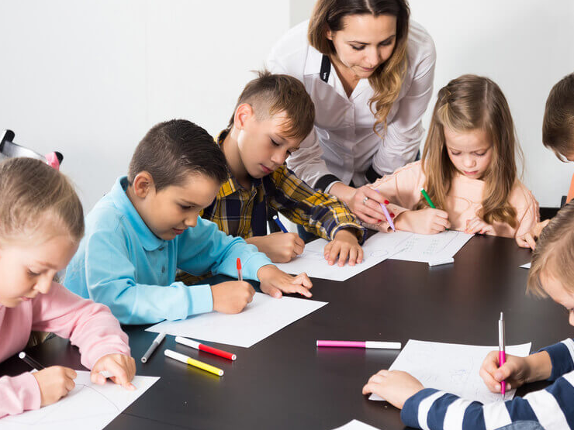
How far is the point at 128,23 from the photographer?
12.7ft

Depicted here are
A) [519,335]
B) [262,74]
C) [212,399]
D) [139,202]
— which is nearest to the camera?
[212,399]

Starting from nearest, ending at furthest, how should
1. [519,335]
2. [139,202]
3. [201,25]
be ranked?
[519,335] → [139,202] → [201,25]

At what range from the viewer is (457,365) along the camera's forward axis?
112 cm

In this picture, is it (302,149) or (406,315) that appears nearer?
(406,315)

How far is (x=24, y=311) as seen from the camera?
115 cm

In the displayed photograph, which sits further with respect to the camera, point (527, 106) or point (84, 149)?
point (84, 149)

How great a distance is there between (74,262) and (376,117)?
1118 millimetres

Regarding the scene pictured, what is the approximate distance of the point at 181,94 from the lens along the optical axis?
377 cm

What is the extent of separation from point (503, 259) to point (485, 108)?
483 mm

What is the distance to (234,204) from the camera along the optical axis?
198cm

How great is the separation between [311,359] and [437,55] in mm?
2380

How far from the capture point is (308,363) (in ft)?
3.70

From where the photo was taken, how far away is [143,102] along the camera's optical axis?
3.93 m

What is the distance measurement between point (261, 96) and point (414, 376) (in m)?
0.99

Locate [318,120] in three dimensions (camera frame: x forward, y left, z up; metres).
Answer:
(2.32, -0.10, 0.30)

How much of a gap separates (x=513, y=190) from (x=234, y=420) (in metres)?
1.42

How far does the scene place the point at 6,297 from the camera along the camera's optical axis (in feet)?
3.44

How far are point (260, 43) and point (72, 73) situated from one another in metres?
1.20

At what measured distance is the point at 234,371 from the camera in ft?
3.62

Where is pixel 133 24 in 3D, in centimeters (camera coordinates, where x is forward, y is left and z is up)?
(384, 79, 98)

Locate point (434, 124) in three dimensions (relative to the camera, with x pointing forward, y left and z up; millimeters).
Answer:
(2118, -430, 264)

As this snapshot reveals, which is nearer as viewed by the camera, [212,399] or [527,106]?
[212,399]
